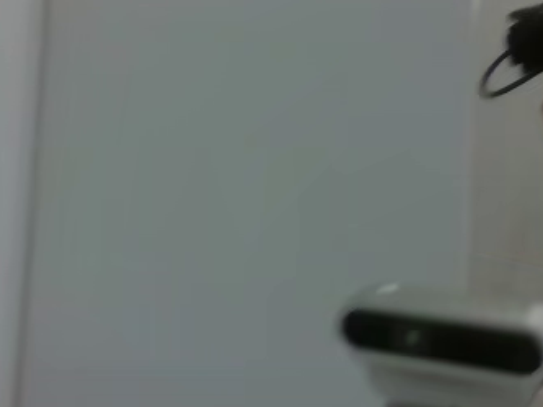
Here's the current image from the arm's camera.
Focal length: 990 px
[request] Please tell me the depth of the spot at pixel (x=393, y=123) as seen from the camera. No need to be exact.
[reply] 87 cm
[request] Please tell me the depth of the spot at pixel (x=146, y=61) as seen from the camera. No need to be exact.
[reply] 90 cm
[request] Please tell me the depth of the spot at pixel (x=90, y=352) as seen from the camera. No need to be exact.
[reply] 88 cm
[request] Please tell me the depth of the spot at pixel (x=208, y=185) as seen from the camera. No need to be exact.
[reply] 88 cm
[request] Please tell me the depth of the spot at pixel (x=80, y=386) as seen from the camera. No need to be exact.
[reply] 88 cm
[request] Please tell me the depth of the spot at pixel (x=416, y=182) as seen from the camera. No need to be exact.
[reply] 86 cm
